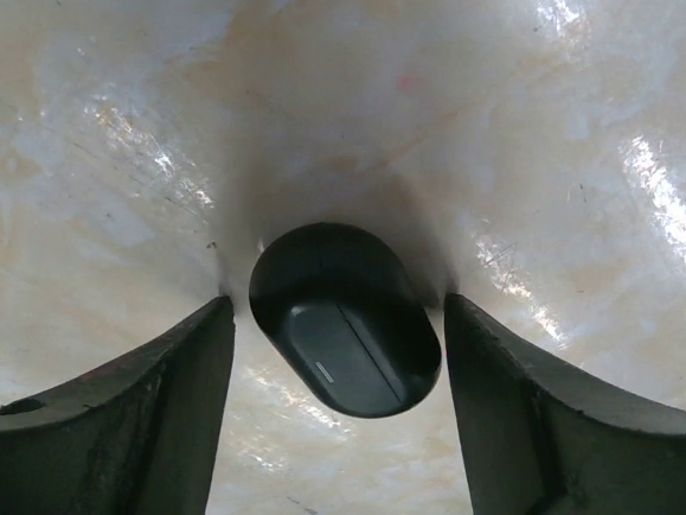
Would you mind estimating how wide the glossy black oval charging case is?
Options: 0.04 metres | 0.01 metres | 0.02 metres
0.04 metres
The glossy black oval charging case, length end to end?
Options: 0.03 metres | 0.06 metres
0.06 metres
Give me the range from the camera to the glossy black oval charging case.
Options: 0.07 metres | 0.12 metres
0.12 metres
